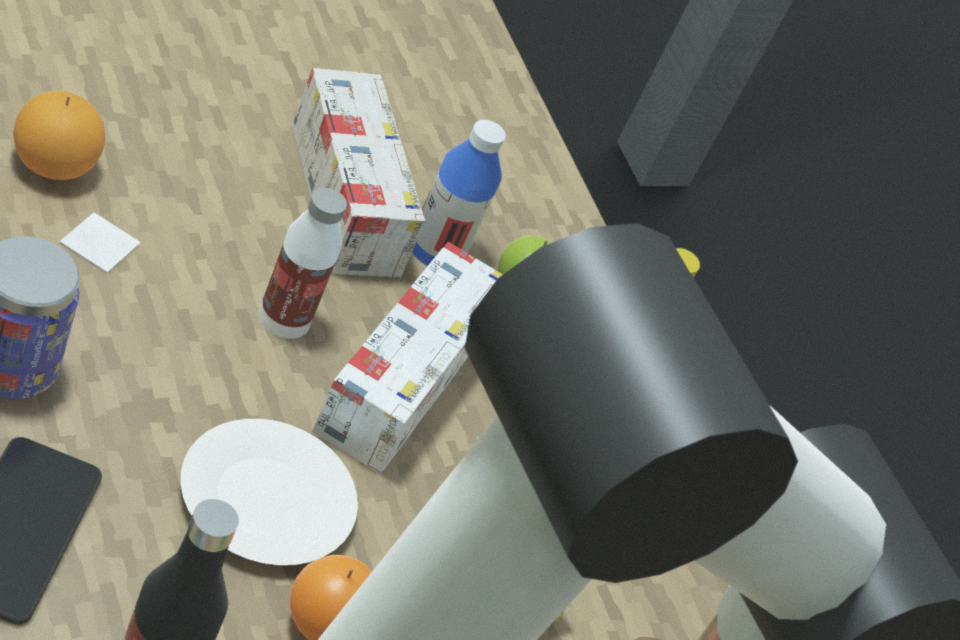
For the bottle at column 189, row 582 and the surface at column 266, row 514, which is farther from the camera? Tell me briefly. Answer: The farther one is the surface at column 266, row 514.
For the plate at column 273, row 489 and the surface at column 836, row 570, which is farther from the camera? Tell me briefly. Answer: The farther one is the plate at column 273, row 489.
For the surface at column 409, row 184 and the surface at column 49, row 485, which is farther from the camera? Tell me briefly. Answer: The farther one is the surface at column 409, row 184.
For the surface at column 661, row 371 and the surface at column 154, row 432, which is farther from the camera? Tell me briefly. Answer: The farther one is the surface at column 154, row 432.
distance the surface at column 154, row 432 and the surface at column 409, row 184
Tell me briefly. Answer: That's roughly 0.35 m.
